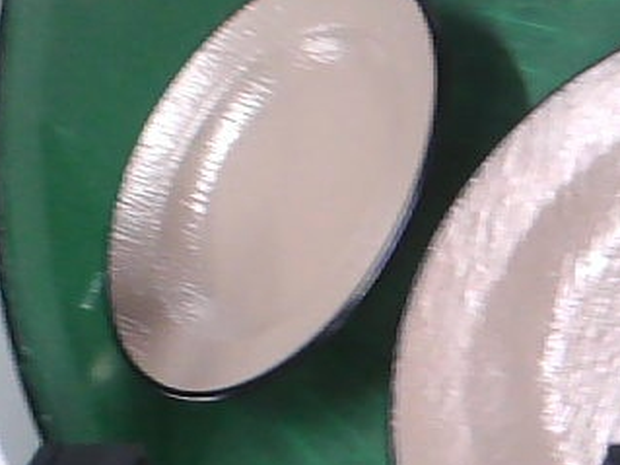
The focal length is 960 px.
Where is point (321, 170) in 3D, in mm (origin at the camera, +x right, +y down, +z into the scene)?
(6, -29, 456)

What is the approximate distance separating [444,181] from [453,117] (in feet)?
0.119

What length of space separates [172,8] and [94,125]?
0.097 metres

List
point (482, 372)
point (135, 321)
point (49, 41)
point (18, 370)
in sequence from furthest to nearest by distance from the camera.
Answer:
point (49, 41) → point (18, 370) → point (135, 321) → point (482, 372)

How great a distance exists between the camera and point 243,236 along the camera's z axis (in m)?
0.474

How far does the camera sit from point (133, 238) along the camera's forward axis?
1.650ft

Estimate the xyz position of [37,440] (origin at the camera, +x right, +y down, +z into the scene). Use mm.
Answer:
(-152, 117, 546)

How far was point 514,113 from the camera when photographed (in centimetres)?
41.4

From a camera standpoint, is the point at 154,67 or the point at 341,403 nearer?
the point at 341,403

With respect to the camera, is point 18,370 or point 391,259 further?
point 18,370

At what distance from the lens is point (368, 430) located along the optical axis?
0.395 meters

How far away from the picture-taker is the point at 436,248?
354 millimetres

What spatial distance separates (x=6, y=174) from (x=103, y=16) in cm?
13.7

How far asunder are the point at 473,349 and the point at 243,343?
4.90 inches

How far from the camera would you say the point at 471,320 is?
0.338 metres

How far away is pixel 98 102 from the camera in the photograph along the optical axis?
68.3 centimetres

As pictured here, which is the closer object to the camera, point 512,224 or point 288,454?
point 512,224

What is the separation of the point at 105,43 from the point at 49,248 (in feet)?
0.536

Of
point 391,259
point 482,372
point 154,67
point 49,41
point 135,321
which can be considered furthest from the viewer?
point 49,41

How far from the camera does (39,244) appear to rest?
64.0 cm

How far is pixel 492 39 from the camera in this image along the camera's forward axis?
0.444 m

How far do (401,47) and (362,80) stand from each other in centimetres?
2.9

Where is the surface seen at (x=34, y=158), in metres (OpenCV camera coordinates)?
(-0.198, -0.053, 0.707)
